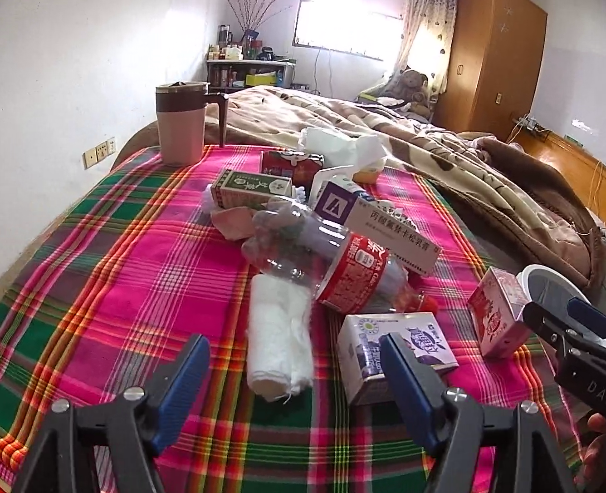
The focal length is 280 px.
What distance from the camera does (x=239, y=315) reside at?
19.8cm

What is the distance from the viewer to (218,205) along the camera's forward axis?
0.25 m

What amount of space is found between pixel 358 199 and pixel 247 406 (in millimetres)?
181

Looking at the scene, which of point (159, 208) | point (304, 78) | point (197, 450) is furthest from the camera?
point (304, 78)

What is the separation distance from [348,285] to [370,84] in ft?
8.92

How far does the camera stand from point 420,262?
9.69 inches

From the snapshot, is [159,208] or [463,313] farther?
[159,208]

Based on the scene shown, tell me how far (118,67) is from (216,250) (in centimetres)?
149.9

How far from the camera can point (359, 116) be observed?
1.13 meters

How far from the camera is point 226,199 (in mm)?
244

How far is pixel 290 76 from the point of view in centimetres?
219.3

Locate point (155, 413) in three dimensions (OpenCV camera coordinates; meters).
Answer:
(-0.041, 0.046, 0.060)

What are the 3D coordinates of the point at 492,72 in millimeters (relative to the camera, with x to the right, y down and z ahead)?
(1346, -1253, 1348)

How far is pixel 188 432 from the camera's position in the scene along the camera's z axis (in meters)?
0.12

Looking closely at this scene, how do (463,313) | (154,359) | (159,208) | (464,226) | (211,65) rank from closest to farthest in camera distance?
(154,359) → (463,313) → (159,208) → (464,226) → (211,65)

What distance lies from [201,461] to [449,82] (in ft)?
9.06

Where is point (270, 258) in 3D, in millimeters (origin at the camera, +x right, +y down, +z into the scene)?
(-22, 8, 187)

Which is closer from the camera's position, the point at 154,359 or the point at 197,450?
the point at 197,450

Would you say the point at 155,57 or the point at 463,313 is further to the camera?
the point at 155,57

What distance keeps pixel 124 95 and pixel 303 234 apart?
63.03 inches

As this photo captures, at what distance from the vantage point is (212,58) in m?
1.94

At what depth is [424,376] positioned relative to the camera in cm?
7.9

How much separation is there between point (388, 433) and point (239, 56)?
2.60 metres
